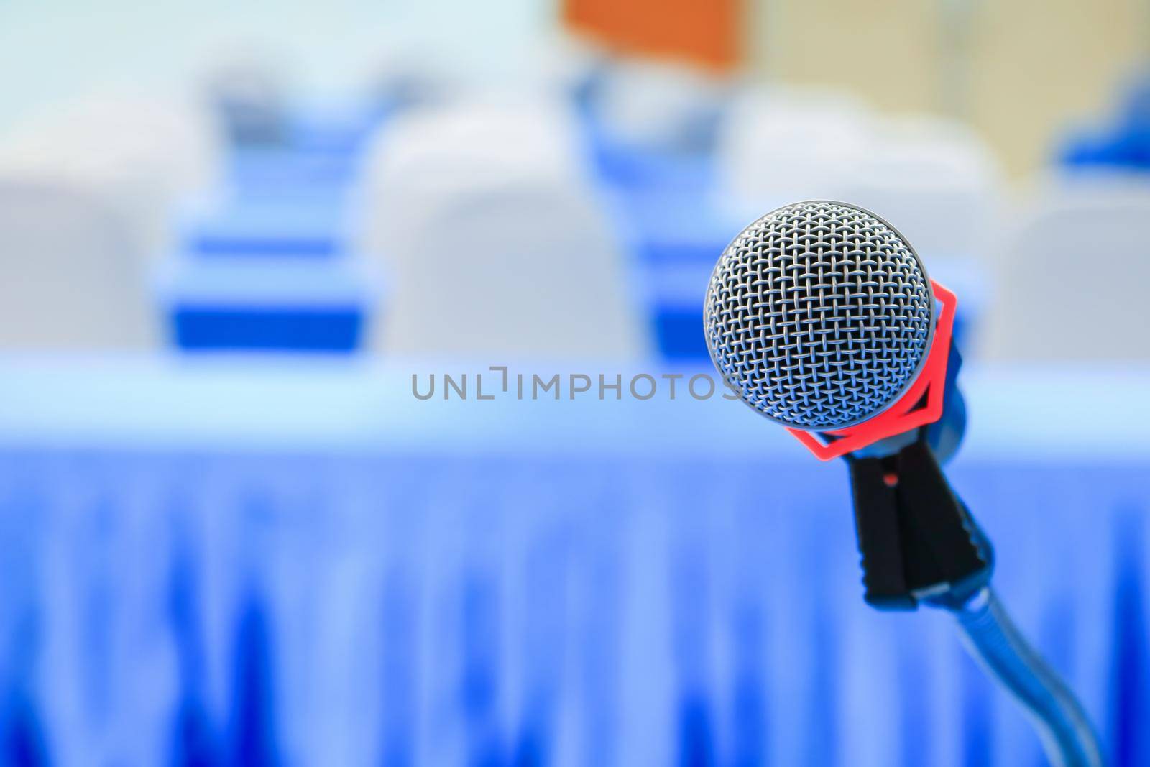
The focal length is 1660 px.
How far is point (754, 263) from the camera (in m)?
0.374
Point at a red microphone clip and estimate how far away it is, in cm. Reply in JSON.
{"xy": [904, 406], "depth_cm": 38.9}
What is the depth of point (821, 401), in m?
0.374
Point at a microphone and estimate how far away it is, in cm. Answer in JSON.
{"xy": [835, 333], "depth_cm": 37.0}
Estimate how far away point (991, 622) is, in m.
0.413
